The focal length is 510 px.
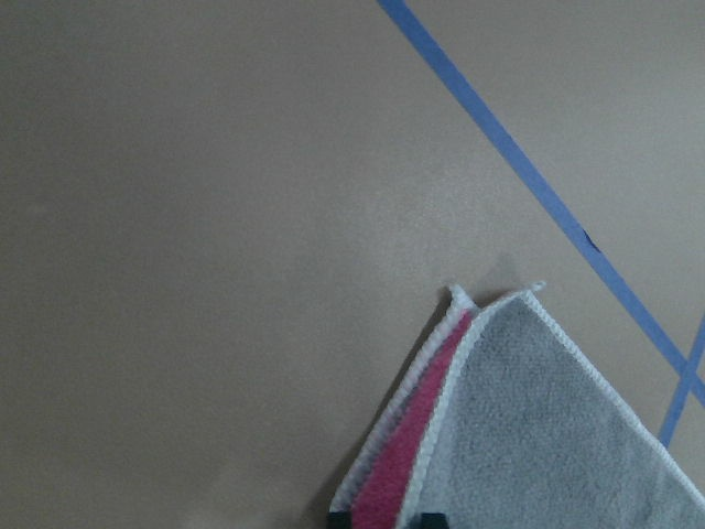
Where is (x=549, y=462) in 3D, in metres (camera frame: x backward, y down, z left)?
(-0.206, 0.079, -0.079)

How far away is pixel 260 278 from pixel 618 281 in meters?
0.175

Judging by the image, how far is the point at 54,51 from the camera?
5.45 inches

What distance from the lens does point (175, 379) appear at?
149 mm

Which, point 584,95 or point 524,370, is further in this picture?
point 584,95

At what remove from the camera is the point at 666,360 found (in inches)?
10.06

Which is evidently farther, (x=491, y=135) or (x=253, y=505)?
(x=491, y=135)

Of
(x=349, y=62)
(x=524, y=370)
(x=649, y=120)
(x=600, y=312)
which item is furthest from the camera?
(x=649, y=120)

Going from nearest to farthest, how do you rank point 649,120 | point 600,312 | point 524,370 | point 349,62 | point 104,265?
point 104,265
point 349,62
point 524,370
point 600,312
point 649,120

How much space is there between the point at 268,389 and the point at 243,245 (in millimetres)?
46

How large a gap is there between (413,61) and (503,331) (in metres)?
0.110

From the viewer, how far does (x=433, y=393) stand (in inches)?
7.17

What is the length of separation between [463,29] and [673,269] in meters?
0.165

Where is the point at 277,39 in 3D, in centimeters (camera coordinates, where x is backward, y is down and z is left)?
(-17.0, -7.6, 2.5)

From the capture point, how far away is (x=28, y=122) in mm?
135

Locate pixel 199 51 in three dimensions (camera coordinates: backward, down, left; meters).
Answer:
(-0.157, -0.066, 0.047)

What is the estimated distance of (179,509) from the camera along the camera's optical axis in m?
0.147

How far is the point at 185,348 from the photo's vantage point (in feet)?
0.494

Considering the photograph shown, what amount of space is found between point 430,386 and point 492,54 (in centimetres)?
13.9

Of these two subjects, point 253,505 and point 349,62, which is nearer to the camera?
point 253,505

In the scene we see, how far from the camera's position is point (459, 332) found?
19.3 cm

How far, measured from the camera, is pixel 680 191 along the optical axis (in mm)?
272

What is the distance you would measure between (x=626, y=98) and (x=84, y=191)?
0.249 meters
